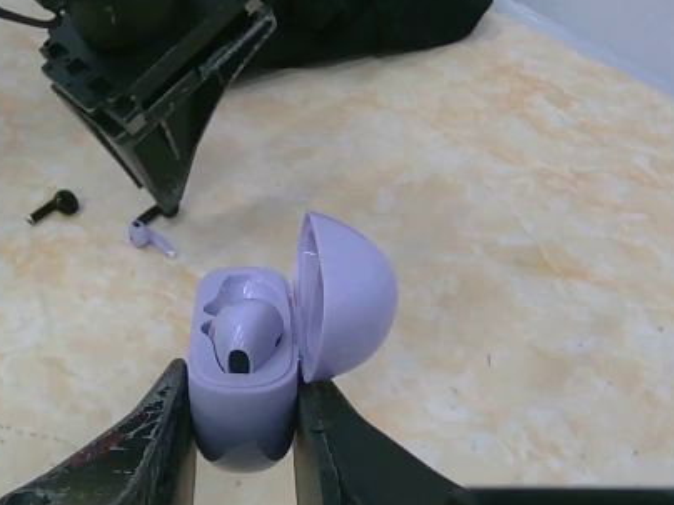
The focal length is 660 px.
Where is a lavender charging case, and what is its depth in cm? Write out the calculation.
Pixel: (264, 334)
Edges: (194, 422), (359, 235)
Size in pixels = sqrt((359 - 194)**2 + (422 - 235)**2) = 249 px
Actual size ~ 4.7 cm
Depth = focal length * actual size / size in pixels = 660 * 4.7 / 249 = 12.5 cm
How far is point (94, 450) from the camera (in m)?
0.094
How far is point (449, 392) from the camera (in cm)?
34.5
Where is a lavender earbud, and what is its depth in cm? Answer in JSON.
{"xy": [142, 234], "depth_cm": 39.9}
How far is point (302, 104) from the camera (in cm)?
50.7
